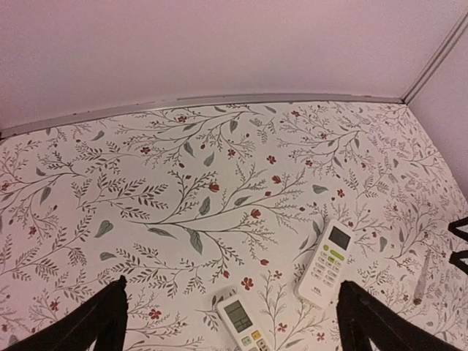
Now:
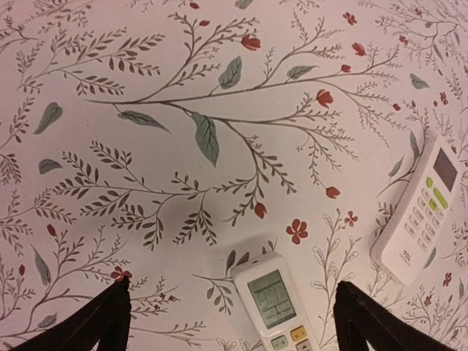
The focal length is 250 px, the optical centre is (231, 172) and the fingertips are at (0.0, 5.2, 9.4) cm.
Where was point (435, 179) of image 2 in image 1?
[330, 245]
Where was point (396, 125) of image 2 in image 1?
[302, 219]
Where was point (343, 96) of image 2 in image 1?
[266, 210]
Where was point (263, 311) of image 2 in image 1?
[234, 323]
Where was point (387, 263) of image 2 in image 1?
[303, 295]
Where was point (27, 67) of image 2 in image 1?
[82, 195]
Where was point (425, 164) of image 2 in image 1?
[322, 237]
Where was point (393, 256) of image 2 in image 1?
[306, 291]
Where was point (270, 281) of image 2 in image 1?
[235, 307]
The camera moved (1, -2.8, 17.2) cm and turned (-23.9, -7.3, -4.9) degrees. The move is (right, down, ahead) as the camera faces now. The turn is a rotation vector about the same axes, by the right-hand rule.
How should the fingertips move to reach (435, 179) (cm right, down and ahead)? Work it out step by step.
Same point in image 1: (330, 245)
Lens distortion: too large to triangulate
Depth by eye ≈ 17.1 cm
Right of the camera ≈ 18.1 cm
Down from the camera ≈ 0.7 cm
Offset = (right, down, depth) − fingertips = (18.1, 0.7, 17.1) − (0.0, 5.2, 9.4) = (18.1, -4.5, 7.7) cm
Between the fingers? no
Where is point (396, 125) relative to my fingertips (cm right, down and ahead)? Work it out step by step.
Same point in image 1: (302, 219)
Lens distortion: too large to triangulate
Depth by eye ≈ 19.0 cm
Right of the camera ≈ 14.9 cm
Down from the camera ≈ -4.2 cm
Offset = (right, down, depth) − fingertips = (14.9, -4.2, 19.0) − (0.0, 5.2, 9.4) = (14.9, -9.4, 9.6) cm
Between the fingers? no
